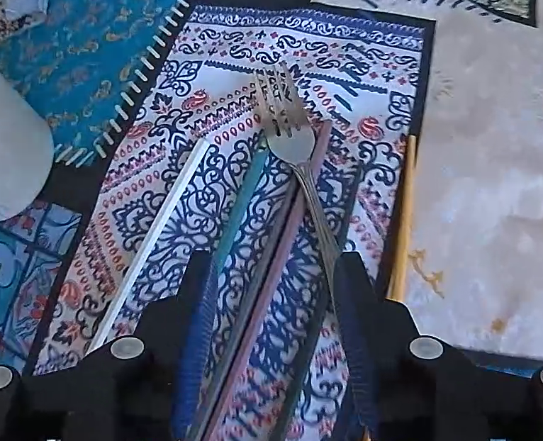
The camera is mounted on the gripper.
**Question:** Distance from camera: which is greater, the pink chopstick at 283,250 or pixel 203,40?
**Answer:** pixel 203,40

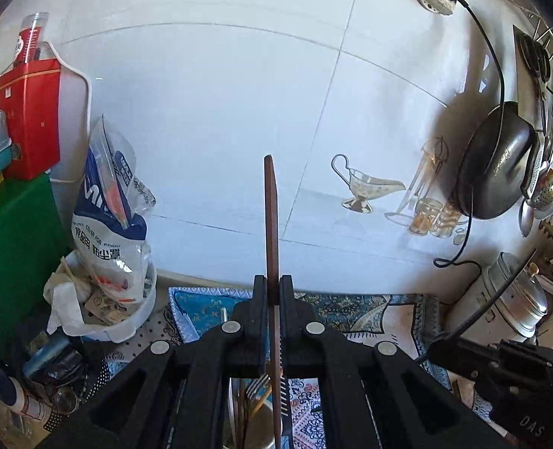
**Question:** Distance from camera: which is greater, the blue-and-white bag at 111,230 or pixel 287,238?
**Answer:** pixel 287,238

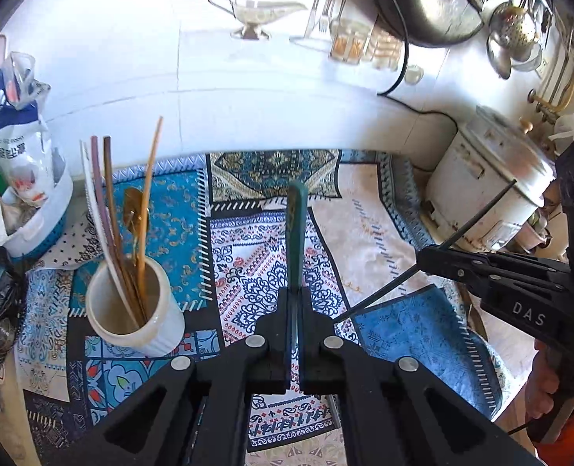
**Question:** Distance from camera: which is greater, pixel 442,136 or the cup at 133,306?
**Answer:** pixel 442,136

